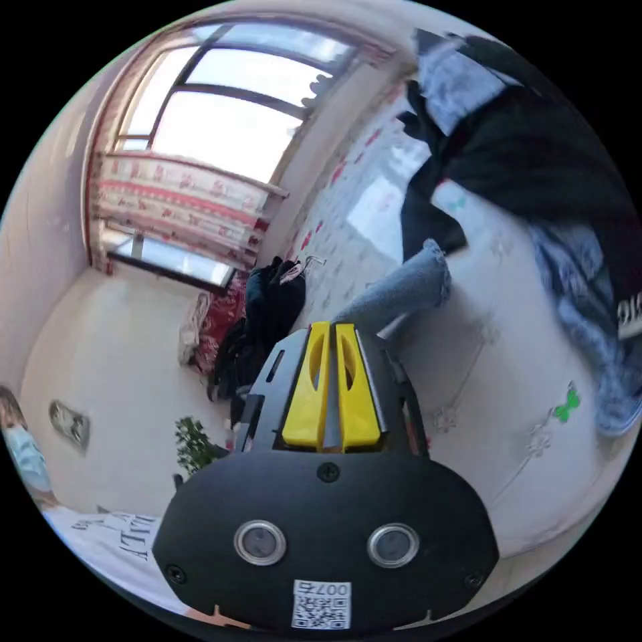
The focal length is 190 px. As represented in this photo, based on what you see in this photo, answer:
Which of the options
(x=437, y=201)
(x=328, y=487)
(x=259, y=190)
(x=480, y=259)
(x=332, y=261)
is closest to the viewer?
(x=328, y=487)

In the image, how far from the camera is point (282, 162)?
4.501 feet

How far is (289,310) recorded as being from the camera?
0.89 m

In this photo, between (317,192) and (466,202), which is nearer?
(466,202)

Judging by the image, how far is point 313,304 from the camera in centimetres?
77.7

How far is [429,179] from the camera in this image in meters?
0.33

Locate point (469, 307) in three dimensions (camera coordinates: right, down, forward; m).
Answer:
(0.227, -0.029, 0.233)

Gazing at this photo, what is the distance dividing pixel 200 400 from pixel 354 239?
1.99 meters

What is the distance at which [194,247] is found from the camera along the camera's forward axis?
1.74 metres

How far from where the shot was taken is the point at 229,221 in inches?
65.57

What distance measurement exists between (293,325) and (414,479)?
902 millimetres

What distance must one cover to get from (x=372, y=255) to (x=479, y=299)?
0.35 meters

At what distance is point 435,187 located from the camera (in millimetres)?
329

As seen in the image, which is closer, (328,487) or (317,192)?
(328,487)

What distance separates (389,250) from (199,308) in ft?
6.17

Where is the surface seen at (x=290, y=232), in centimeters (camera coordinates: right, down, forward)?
(-32.4, -100.4, 184.3)

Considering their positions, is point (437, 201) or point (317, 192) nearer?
point (437, 201)

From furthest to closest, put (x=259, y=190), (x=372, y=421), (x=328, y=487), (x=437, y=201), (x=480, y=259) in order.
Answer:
(x=259, y=190)
(x=437, y=201)
(x=480, y=259)
(x=372, y=421)
(x=328, y=487)

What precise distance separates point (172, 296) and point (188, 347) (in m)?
1.01

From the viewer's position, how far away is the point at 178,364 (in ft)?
5.47

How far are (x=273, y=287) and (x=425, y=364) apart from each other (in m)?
0.70

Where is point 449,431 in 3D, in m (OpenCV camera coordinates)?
(0.181, 0.148, 0.204)

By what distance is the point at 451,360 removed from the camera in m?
0.24
